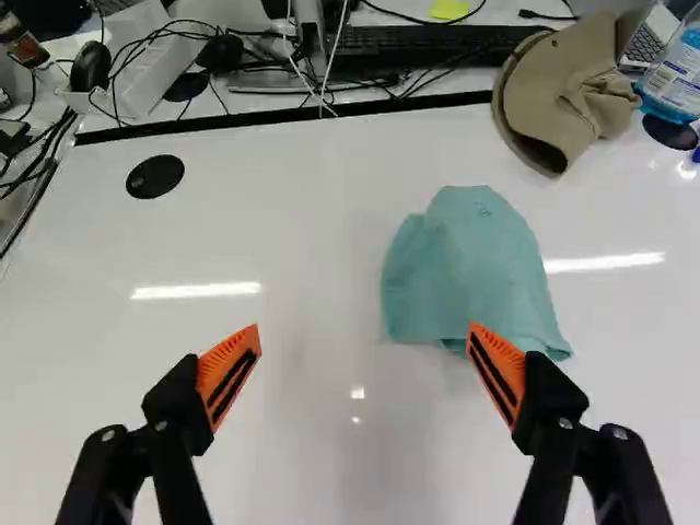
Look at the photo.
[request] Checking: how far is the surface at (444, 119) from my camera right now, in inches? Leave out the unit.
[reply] 16.3
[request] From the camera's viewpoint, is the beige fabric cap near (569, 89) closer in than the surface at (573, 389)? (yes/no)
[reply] No.
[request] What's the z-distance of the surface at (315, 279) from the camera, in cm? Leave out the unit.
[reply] 30.7
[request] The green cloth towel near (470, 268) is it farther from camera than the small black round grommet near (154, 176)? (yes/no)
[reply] No.
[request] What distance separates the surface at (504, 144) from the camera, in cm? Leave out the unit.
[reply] 38.5
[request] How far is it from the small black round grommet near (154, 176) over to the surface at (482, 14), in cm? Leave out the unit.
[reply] 69.9
